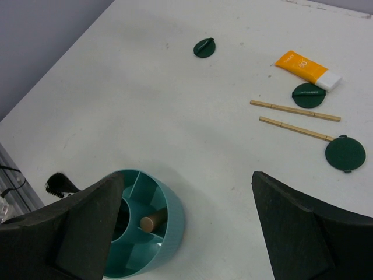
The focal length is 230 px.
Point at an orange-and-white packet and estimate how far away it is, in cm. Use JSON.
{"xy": [308, 70], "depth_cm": 41.1}
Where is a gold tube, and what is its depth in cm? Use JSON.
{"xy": [152, 221], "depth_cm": 29.7}
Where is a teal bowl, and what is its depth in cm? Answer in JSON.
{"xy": [171, 217], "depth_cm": 31.4}
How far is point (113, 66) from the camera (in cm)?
59.4
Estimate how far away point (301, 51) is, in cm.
44.9
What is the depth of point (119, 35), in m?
0.64
